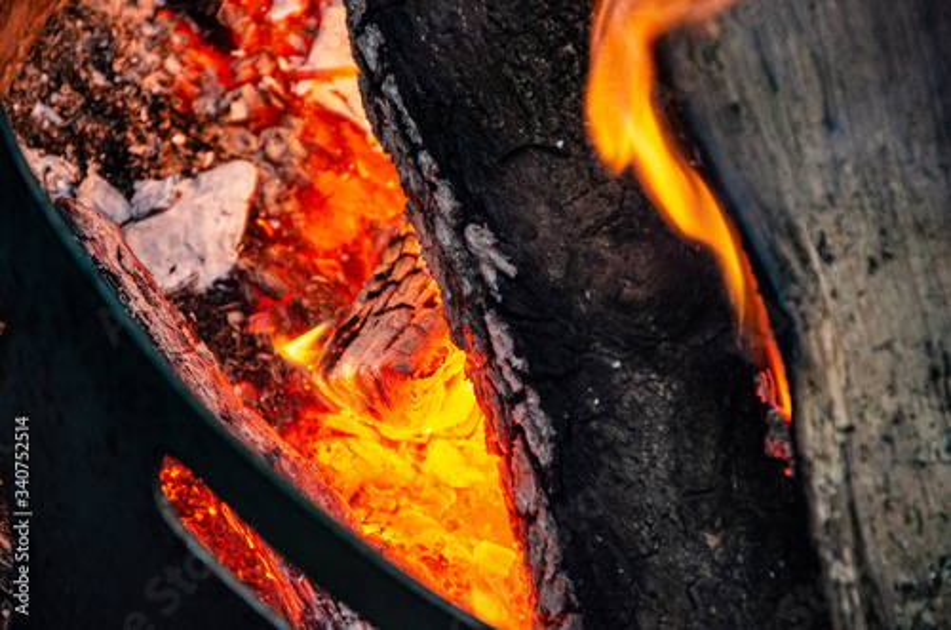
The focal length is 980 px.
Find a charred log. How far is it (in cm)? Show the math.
Pixel: (385, 330)
Edges: (349, 406), (415, 235)
Apparent span = √((415 - 349)² + (406 - 235)²) = 183 px
Physical span ≈ 8.0 cm
Distance from the camera = focal length · physical span / apparent span = 980 · 8.0 / 183 = 42.8 cm
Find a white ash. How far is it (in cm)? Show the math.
Pixel: (196, 229)
Edges: (155, 276), (253, 166)
Apparent span = √((253 - 155)² + (276 - 166)²) = 147 px
Physical span ≈ 7.4 cm
Distance from the camera = focal length · physical span / apparent span = 980 · 7.4 / 147 = 49.3 cm
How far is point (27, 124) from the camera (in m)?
0.51
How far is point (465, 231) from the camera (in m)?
0.34
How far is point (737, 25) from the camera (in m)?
0.31
